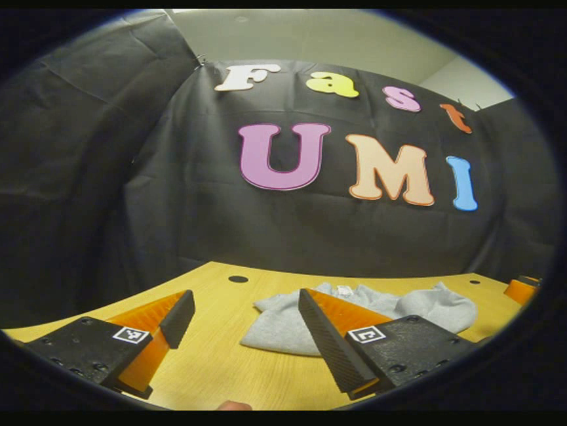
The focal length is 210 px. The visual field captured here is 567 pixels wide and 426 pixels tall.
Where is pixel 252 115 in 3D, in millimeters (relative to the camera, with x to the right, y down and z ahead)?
(-108, -427, 724)

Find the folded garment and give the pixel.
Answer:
(282, 321)

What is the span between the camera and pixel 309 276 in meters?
0.65

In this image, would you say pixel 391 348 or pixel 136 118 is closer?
pixel 391 348

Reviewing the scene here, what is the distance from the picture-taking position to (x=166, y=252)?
0.68 metres

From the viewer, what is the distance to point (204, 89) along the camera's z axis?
71.9 cm

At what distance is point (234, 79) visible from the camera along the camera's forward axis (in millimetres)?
735

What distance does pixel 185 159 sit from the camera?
2.310 ft

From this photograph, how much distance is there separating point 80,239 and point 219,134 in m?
0.68

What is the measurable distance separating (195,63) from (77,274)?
1218 millimetres

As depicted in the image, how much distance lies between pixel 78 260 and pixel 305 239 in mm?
806

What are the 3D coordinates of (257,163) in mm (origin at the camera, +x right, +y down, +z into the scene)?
(-86, -196, 711)

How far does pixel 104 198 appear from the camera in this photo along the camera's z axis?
0.55 m

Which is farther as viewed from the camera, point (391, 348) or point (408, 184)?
point (408, 184)

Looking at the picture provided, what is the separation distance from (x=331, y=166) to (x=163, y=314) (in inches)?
27.54

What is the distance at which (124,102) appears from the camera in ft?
1.61

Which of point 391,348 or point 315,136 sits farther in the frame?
point 315,136

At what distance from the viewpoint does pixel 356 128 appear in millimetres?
705
